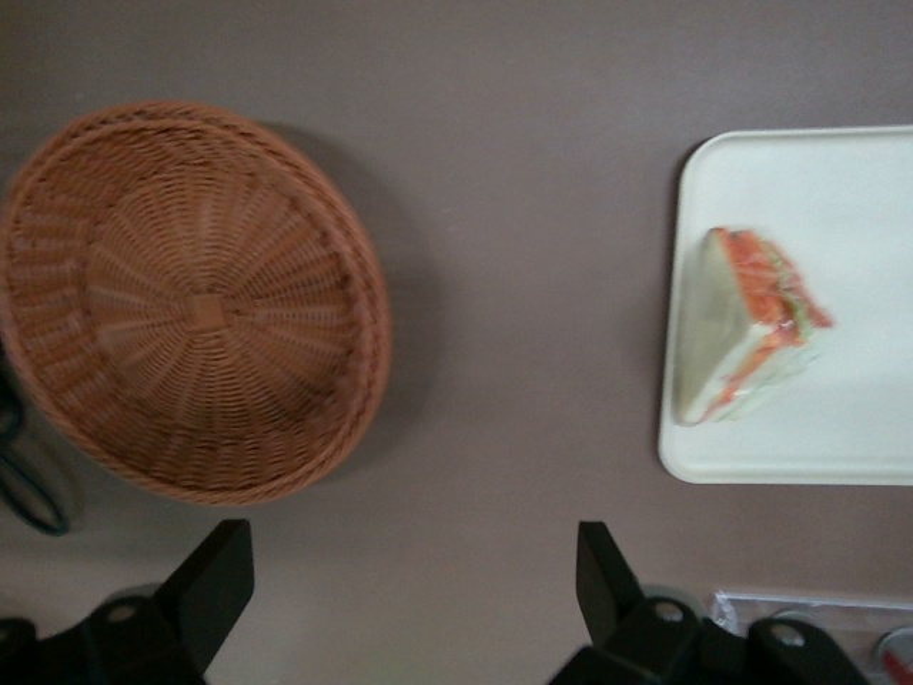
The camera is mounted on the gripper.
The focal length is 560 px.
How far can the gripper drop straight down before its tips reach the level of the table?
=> approx. 28.0 cm
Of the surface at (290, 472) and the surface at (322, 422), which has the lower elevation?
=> the surface at (322, 422)
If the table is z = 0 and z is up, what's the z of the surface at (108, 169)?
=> approx. 3.3 cm
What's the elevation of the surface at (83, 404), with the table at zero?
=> approx. 3.8 cm
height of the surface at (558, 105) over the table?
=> approx. 0.0 cm
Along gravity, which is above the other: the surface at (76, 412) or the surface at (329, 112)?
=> the surface at (76, 412)
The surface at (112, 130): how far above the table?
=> approx. 5.8 cm
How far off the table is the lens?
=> approx. 42.0 cm
